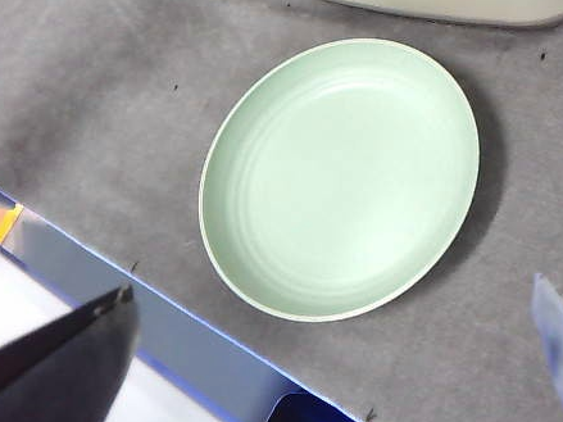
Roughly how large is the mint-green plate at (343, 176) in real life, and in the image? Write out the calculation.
True size ≈ 19.7 cm
Edges: (239, 297), (438, 64)
Size in the image = √((438 − 239)² + (297 − 64)²) = 306 px
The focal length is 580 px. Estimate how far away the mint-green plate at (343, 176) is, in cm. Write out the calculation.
Distance from the camera = focal length × true size ÷ size in the image = 580 × 19.7 ÷ 306 = 37.3 cm
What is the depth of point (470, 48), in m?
0.395
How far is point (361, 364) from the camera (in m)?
0.347
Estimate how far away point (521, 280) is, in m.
0.328
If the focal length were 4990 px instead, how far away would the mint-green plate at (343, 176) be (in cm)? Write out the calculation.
Distance from the camera = focal length × true size ÷ size in the image = 4990 × 19.7 ÷ 306 = 321.3 cm
